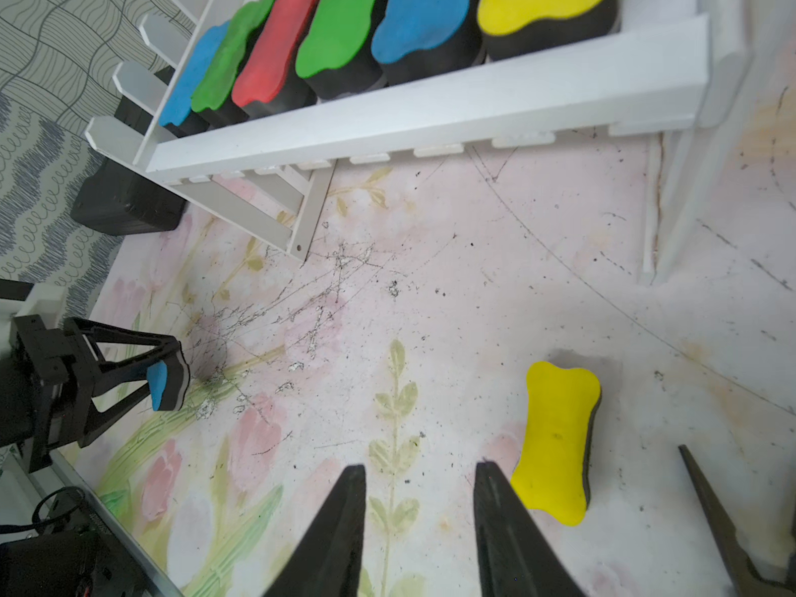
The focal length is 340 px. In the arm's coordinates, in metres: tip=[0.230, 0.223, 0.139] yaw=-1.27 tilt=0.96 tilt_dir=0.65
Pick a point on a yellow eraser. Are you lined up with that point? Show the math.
Yellow eraser: at (559, 437)
Going straight down, the gripper lands at: (511, 465)
Offset right in the picture ≈ 0.030 m
Offset up in the picture ≈ 0.013 m
Picture right, in the arm's axes = (cos(yaw), sin(yaw)) = (cos(-1.27), sin(-1.27)) = (0.296, -0.955)
Picture up, in the arm's axes = (-sin(yaw), cos(yaw)) = (0.955, 0.296)
Move = offset right × picture right + offset up × picture up = 0.030 × (0.296, -0.955) + 0.013 × (0.955, 0.296) = (0.021, -0.025) m
Target = tip + move = (0.230, 0.223) + (0.021, -0.025) = (0.251, 0.198) m
Distance to move = √(0.021² + (-0.025)²) = 0.033 m
Lined up (within 0.02 m)? 0.033 ≥ 0.02, so no
